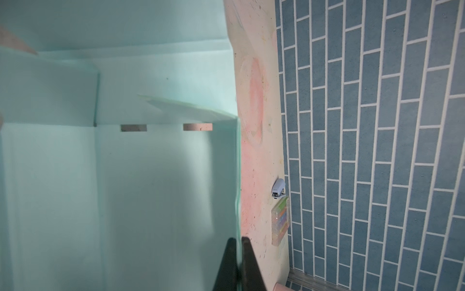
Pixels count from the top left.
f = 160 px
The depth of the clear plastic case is 49.8 cm.
